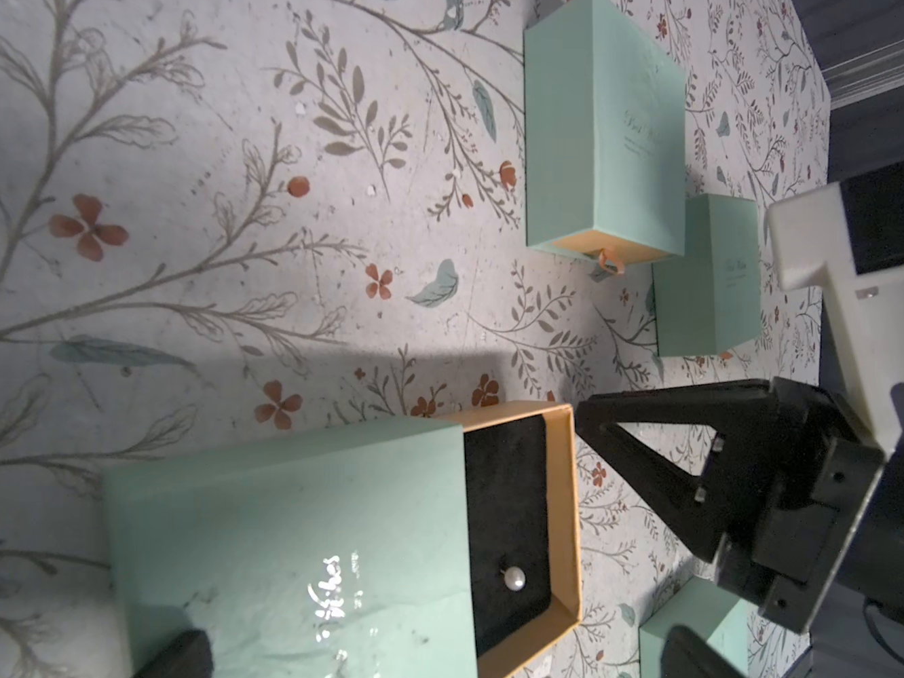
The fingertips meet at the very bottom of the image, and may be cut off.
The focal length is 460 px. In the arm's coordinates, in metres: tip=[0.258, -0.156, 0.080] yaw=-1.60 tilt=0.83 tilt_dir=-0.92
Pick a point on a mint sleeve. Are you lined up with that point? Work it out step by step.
Mint sleeve: pixel (288, 552)
Where the gripper would land if lowered vertically: (368, 612)
Offset right in the image ≈ -0.021 m
Offset up in the image ≈ 0.018 m
Image right, in the arm's axes = (cos(yaw), sin(yaw)) = (cos(-1.60), sin(-1.60)) = (-0.029, -1.000)
Image up, in the arm's axes = (-sin(yaw), cos(yaw)) = (1.000, -0.029)
Move = offset right * image right + offset up * image up = -0.021 * (-0.029, -1.000) + 0.018 * (1.000, -0.029) = (0.019, 0.020) m
New position = tip + move = (0.258, -0.156) + (0.019, 0.020) = (0.277, -0.136) m
Length of the move = sqrt(0.019^2 + 0.020^2) = 0.028 m
Lined up (within 0.02 m)? 0.028 >= 0.02, so no
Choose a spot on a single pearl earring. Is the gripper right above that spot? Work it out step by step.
Single pearl earring: pixel (516, 579)
Where the gripper would land if lowered vertically: (368, 612)
Offset right in the image ≈ 0.074 m
Offset up in the image ≈ -0.014 m, ignoring height (the point only appears above the landing spot because of the viewpoint)
Image right, in the arm's axes = (cos(yaw), sin(yaw)) = (cos(-1.60), sin(-1.60)) = (-0.029, -1.000)
Image up, in the arm's axes = (-sin(yaw), cos(yaw)) = (1.000, -0.029)
Move = offset right * image right + offset up * image up = 0.074 * (-0.029, -1.000) + (-0.014) * (1.000, -0.029) = (-0.016, -0.074) m
New position = tip + move = (0.258, -0.156) + (-0.016, -0.074) = (0.242, -0.230) m
Length of the move = sqrt((-0.016)^2 + (-0.074)^2) = 0.076 m
Lined up (within 0.02 m)? 0.076 >= 0.02, so no
